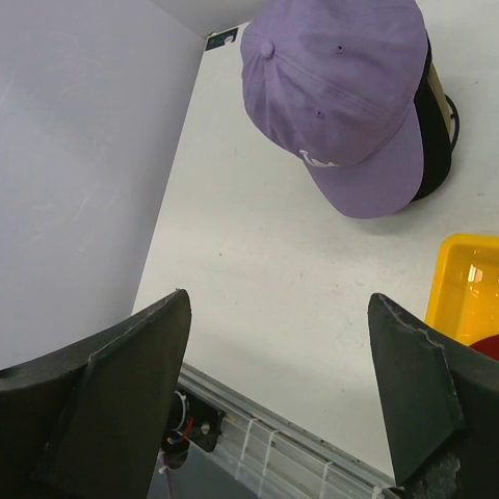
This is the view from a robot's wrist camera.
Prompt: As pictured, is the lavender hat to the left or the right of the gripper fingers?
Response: right

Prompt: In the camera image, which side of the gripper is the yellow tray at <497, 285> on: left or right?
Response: right

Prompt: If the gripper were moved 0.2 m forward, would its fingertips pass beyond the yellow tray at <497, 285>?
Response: yep

